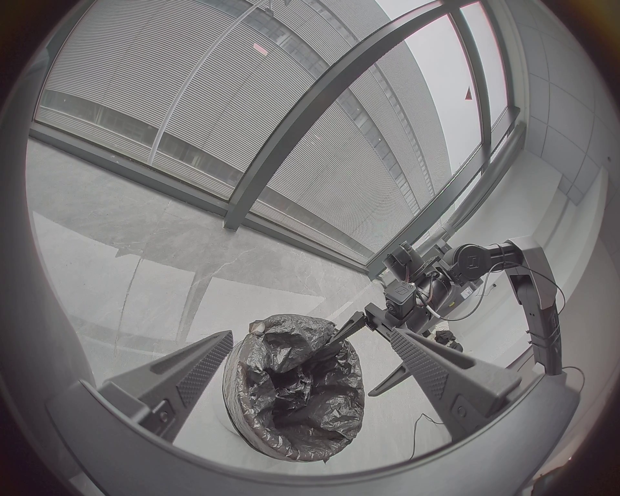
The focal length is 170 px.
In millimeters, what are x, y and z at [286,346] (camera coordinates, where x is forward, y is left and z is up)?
(232, 37, -149)

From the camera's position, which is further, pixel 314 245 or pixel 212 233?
pixel 314 245

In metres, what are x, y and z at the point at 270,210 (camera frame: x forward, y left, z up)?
(0.894, 0.221, 0.212)

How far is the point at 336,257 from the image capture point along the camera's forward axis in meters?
1.299

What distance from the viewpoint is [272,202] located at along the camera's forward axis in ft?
2.849

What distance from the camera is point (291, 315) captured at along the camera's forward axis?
0.280m

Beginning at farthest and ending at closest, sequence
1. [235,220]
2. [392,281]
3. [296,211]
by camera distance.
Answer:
[392,281]
[296,211]
[235,220]

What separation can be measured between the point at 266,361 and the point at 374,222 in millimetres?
1276

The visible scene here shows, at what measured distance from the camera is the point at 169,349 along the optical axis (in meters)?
0.270

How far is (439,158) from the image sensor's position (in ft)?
3.404

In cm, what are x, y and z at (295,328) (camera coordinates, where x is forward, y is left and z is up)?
(25.0, 2.4, -12.7)

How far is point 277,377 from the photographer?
0.235m

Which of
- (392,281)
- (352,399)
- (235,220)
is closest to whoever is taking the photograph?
(352,399)

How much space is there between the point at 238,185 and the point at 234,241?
270mm

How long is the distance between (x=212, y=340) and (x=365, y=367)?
0.829m

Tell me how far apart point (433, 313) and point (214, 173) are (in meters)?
0.895

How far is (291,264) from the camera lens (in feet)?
2.930

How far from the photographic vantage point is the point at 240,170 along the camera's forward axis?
2.314ft

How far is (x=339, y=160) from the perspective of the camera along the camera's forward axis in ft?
2.713

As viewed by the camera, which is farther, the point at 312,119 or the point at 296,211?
the point at 296,211

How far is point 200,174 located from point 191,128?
8.31 inches

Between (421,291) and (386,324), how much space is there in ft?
0.249

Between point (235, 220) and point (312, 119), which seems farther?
point (235, 220)
